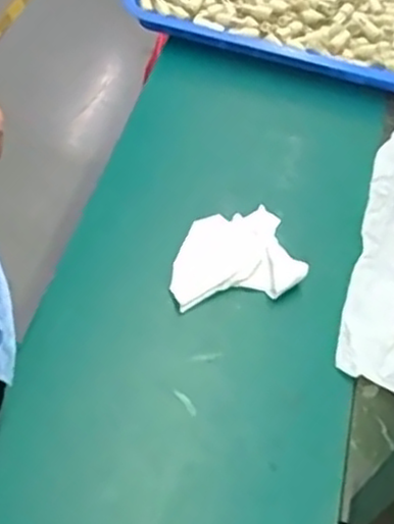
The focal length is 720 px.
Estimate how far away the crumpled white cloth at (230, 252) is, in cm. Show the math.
Edges: (170, 292), (306, 264)
True span ≈ 14.1 cm
Span in the image = √((306 - 170)² + (292 - 264)²) = 139 px
Depth = focal length · true span / span in the image = 720 · 14.1 / 139 = 73.0 cm
